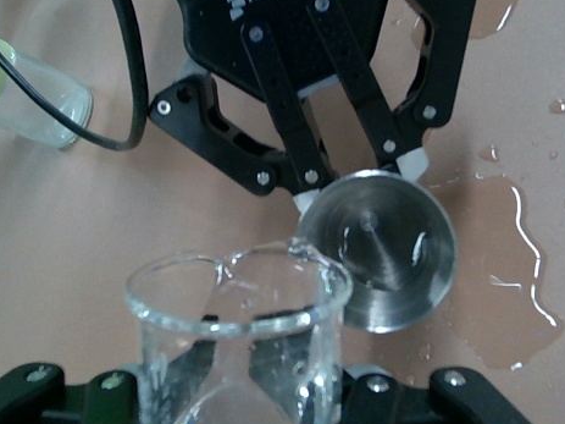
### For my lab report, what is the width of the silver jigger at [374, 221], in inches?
1.7

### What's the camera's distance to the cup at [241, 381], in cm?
10.1

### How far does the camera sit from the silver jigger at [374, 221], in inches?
7.0

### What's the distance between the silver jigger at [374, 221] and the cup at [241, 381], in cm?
9.2

